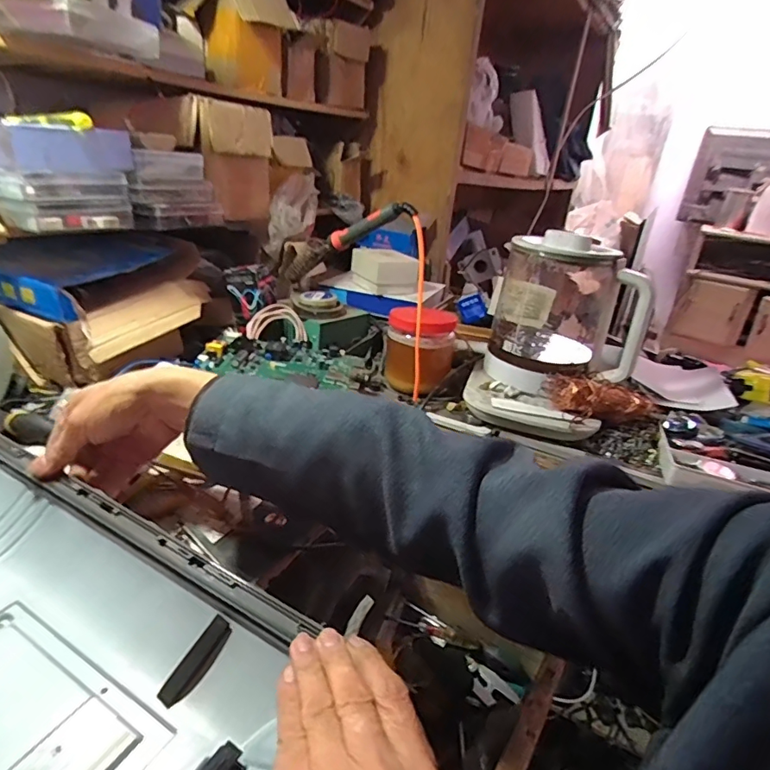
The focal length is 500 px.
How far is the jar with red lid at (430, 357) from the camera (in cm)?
68.8
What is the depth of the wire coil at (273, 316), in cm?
71.8
